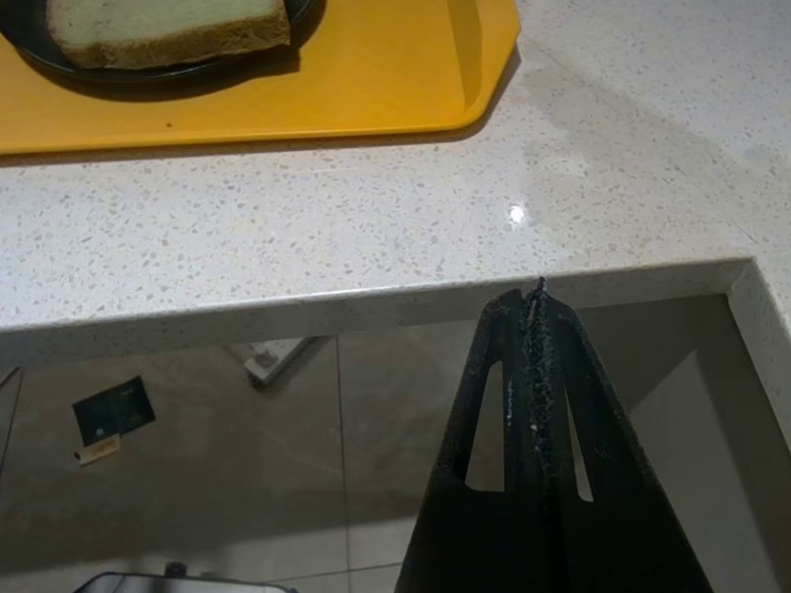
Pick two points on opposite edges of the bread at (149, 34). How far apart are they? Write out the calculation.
True span ≈ 12.9 cm
Edge pixels: (50, 34), (289, 34)
Span in pixels = 289 - 50 = 239 px
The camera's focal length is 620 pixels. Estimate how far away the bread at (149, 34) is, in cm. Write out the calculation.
Distance = focal length · true span / span in pixels = 620 · 12.9 / 239 = 33.5 cm
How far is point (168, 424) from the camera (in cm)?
107.6
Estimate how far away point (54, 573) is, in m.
0.942
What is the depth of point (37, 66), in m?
0.360
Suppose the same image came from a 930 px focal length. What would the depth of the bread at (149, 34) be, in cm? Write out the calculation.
Distance = focal length · true span / span in pixels = 930 · 12.9 / 239 = 50.2 cm
